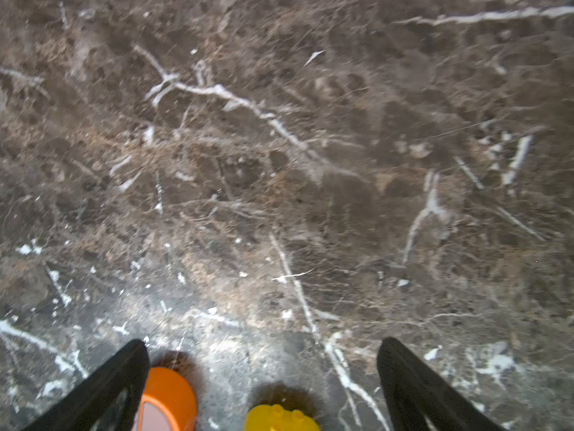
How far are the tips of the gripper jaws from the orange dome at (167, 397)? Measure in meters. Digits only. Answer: 0.139
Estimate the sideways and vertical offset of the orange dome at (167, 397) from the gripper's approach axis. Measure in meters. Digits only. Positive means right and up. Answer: [-0.073, -0.110]
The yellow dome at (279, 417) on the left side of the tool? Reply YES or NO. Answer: NO
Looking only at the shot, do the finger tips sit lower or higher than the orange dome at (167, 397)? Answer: higher
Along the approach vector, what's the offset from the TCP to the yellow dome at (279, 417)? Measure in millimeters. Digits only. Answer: 36
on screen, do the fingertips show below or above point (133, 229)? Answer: below
